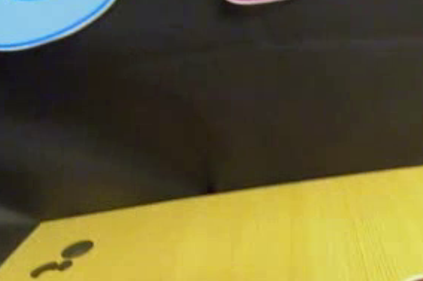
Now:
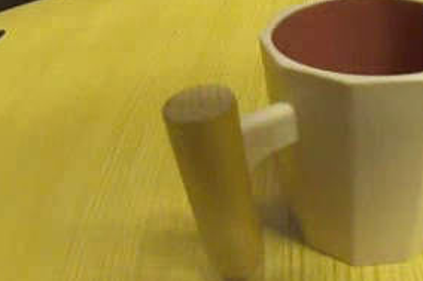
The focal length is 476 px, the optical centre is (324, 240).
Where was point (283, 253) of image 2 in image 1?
out of view
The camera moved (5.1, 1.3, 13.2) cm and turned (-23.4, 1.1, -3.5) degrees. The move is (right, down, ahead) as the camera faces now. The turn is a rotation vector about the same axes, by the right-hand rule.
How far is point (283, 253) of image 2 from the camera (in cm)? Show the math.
In image 1: out of view, so can't triangulate
Estimated depth ≈ 20.7 cm
